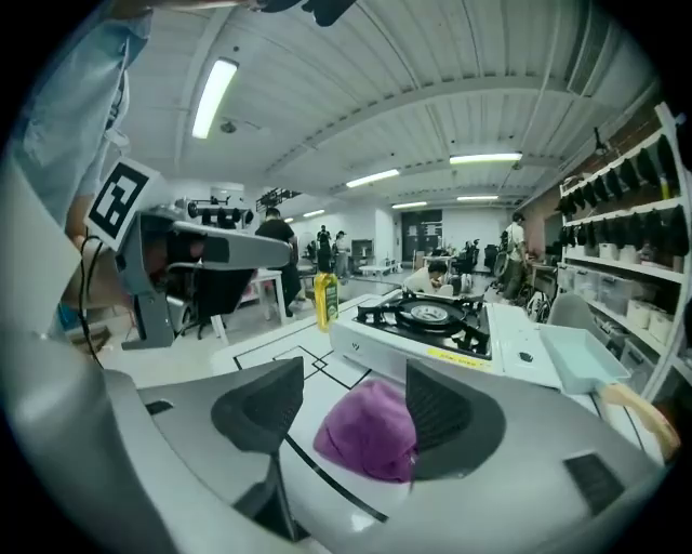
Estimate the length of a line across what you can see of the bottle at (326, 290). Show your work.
Physical size: about 21.1 cm
Edge pixels: (326, 247), (326, 331)
Size in pixels = 331 - 247 = 84 px
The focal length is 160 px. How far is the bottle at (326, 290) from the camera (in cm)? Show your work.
Depth = focal length * physical size / size in pixels = 160 * 21.1 / 84 = 40.2 cm
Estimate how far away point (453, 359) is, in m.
0.162
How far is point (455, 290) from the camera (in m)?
3.123
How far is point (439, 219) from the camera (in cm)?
478.0
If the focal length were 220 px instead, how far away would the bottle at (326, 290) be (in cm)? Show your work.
Depth = focal length * physical size / size in pixels = 220 * 21.1 / 84 = 55.3 cm
